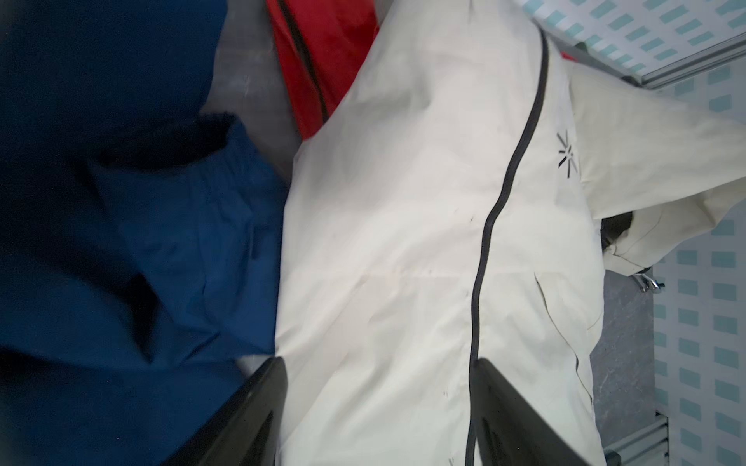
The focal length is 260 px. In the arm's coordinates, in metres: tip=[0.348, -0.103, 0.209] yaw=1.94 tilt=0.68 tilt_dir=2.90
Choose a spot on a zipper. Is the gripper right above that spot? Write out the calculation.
Zipper: at (532, 123)
Where the gripper would land: (310, 304)
Offset right in the picture ≈ 0.184 m
Offset up in the picture ≈ 0.148 m
Picture right, in the arm's axes = (cos(yaw), sin(yaw)) = (cos(1.94), sin(1.94)) = (-0.361, 0.933)
Picture up, in the arm's axes = (-sin(yaw), cos(yaw)) = (-0.933, -0.361)
Move = offset right × picture right + offset up × picture up = 0.184 × (-0.361, 0.933) + 0.148 × (-0.933, -0.361) = (-0.205, 0.118) m
Target = tip + move = (0.348, -0.103) + (-0.205, 0.118) = (0.143, 0.015) m
Length of the move = √((-0.205)² + 0.118²) = 0.237 m
Lined up (within 0.02 m)? 0.237 ≥ 0.02, so no
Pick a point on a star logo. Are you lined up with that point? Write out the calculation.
Star logo: at (565, 151)
Where the gripper would land: (310, 304)
Offset right in the picture ≈ 0.255 m
Offset up in the picture ≈ 0.138 m
Picture right, in the arm's axes = (cos(yaw), sin(yaw)) = (cos(1.94), sin(1.94)) = (-0.361, 0.933)
Picture up, in the arm's axes = (-sin(yaw), cos(yaw)) = (-0.933, -0.361)
Move = offset right × picture right + offset up × picture up = 0.255 × (-0.361, 0.933) + 0.138 × (-0.933, -0.361) = (-0.221, 0.188) m
Target = tip + move = (0.348, -0.103) + (-0.221, 0.188) = (0.127, 0.085) m
Length of the move = √((-0.221)² + 0.188²) = 0.290 m
Lined up (within 0.02 m)? 0.290 ≥ 0.02, so no
